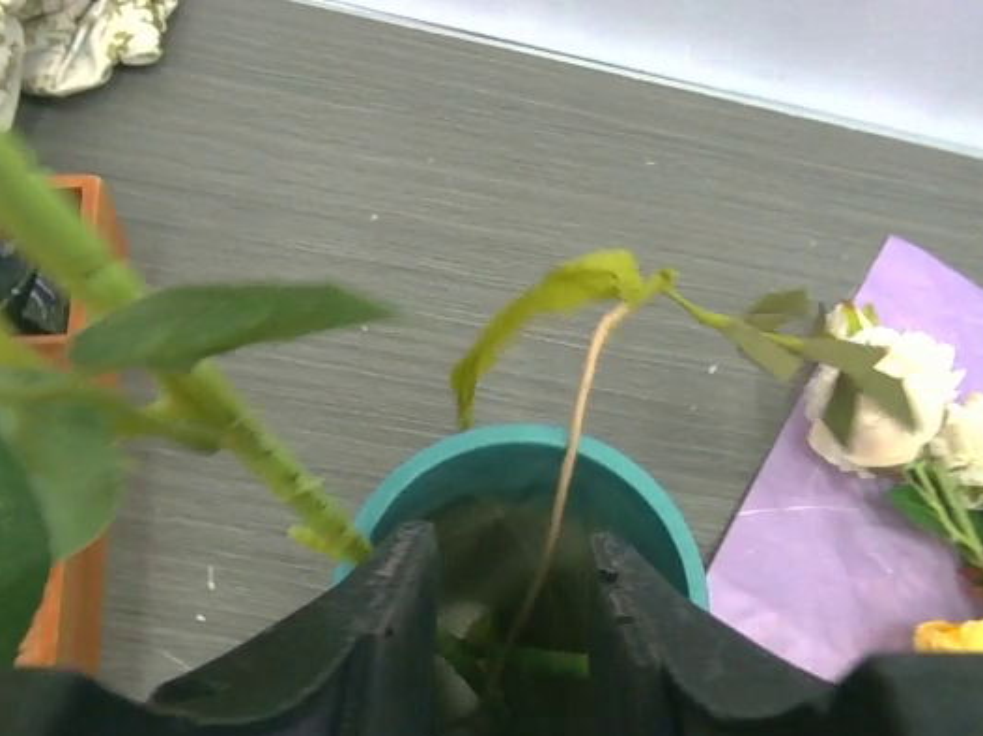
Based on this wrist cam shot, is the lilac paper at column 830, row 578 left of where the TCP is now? no
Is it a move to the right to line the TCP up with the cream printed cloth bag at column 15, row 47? no
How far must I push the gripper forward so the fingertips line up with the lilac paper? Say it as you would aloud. twelve centimetres
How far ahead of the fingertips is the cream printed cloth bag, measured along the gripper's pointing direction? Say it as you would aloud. thirty-one centimetres
